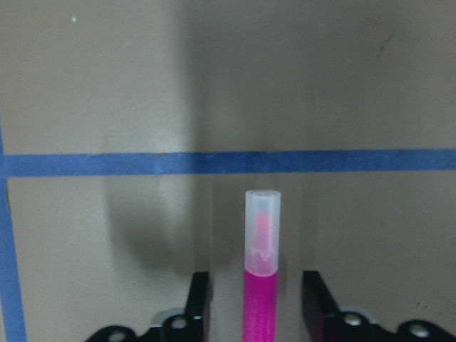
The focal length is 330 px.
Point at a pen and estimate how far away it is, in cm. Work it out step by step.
Pixel: (261, 202)
Edges: (244, 265), (277, 266)
Span in pixels = √((277 - 244)² + (266 - 265)²) = 33 px
Real span ≈ 1.6 cm
Distance = focal length × real span / span in pixels = 330 × 1.6 / 33 = 16.0 cm
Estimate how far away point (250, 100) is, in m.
0.149
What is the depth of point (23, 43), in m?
0.141
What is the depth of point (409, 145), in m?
0.156
